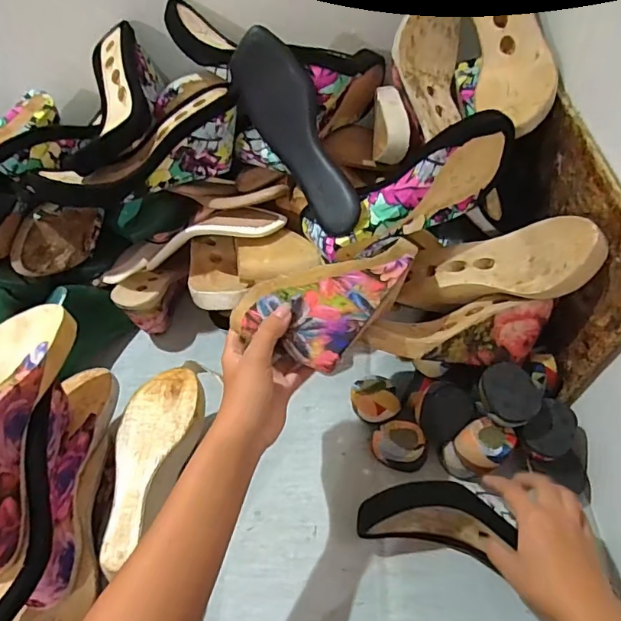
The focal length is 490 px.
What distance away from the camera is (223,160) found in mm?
589

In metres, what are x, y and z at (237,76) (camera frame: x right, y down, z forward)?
(-0.082, -0.261, 0.550)

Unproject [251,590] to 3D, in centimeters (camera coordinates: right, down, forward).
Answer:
(-6.1, 28.7, 50.3)

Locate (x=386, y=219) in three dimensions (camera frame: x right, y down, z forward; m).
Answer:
(0.077, -0.093, 0.503)

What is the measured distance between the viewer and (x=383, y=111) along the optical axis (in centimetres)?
53.9

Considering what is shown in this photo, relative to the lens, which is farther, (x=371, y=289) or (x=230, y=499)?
(x=371, y=289)

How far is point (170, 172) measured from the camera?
556 mm

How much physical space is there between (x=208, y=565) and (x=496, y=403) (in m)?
0.313

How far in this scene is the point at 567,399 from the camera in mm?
554

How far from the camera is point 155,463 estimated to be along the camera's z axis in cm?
47.4

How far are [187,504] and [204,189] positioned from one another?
1.320ft

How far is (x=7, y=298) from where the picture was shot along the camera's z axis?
0.663 m

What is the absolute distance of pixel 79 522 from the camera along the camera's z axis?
50.0 centimetres

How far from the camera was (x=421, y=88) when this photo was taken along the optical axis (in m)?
0.569

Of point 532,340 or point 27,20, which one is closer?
point 532,340

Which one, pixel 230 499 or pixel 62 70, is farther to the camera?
pixel 62 70

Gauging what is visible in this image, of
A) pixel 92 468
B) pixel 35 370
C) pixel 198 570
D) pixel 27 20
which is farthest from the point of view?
pixel 27 20

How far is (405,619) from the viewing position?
48.5cm

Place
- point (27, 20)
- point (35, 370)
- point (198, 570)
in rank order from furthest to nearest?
1. point (27, 20)
2. point (35, 370)
3. point (198, 570)

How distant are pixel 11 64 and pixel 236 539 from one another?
0.704 metres

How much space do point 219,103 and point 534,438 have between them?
0.496 metres

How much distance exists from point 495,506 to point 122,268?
54.8 cm

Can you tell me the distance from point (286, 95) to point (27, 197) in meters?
0.343
